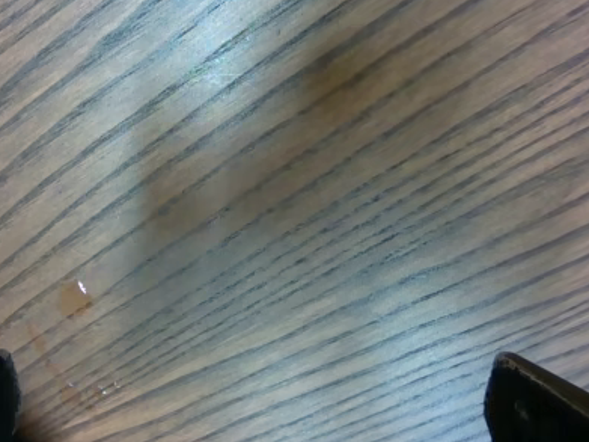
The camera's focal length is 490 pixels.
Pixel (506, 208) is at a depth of 6 in.
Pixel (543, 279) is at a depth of 7 in.
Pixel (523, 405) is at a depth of 3 in.
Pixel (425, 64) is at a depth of 6 in.
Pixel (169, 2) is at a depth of 5 in.
